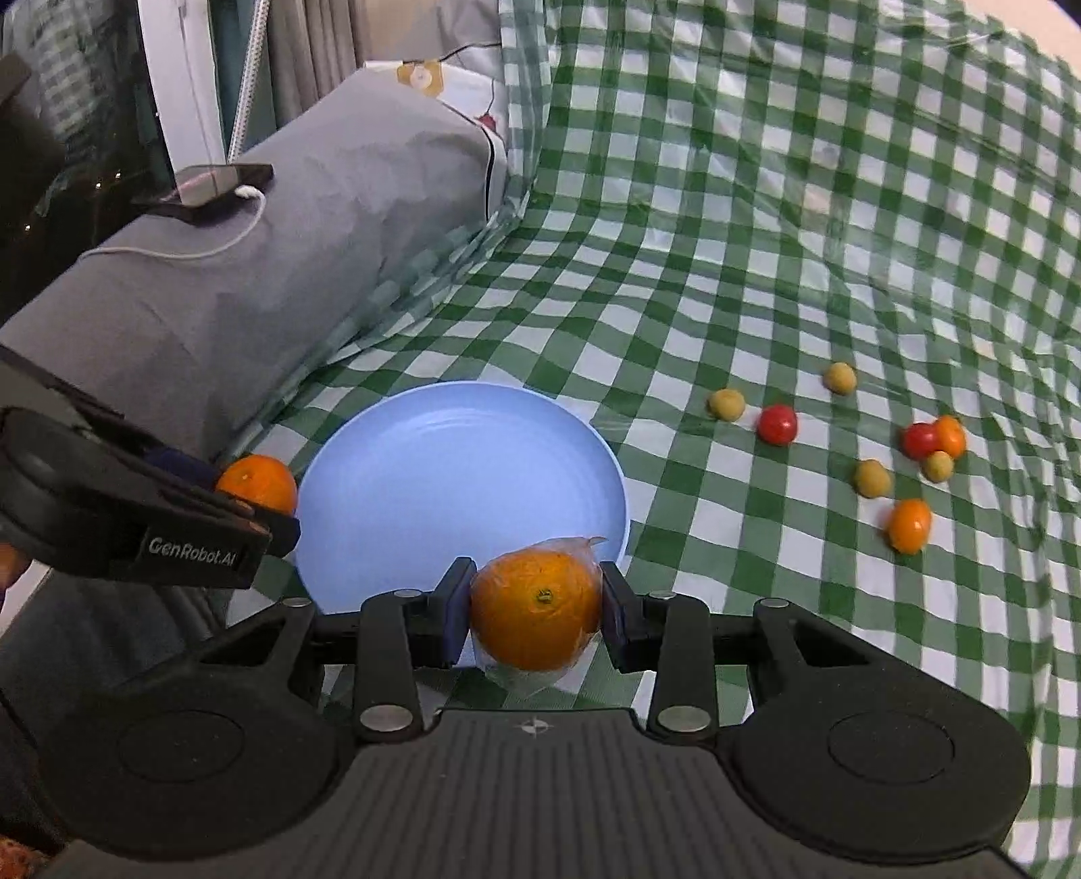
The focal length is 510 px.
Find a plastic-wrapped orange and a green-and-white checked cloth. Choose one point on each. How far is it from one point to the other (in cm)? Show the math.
Plastic-wrapped orange: at (534, 612), depth ≈ 10.7 cm
Green-and-white checked cloth: at (760, 193), depth ≈ 48.9 cm
Gap in the image plane ≈ 42.2 cm
Depth gap = 48.9 - 10.7 = 38.2 cm
Straight-line distance = √(gap in the image plane² + depth gap²) = √(42.2² + 38.2²) = 56.9 cm
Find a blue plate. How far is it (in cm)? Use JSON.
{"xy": [437, 474], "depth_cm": 32.1}
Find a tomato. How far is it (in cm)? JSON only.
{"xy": [778, 425], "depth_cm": 34.3}
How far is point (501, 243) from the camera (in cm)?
52.4
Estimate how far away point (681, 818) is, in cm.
4.0
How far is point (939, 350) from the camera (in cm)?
40.3
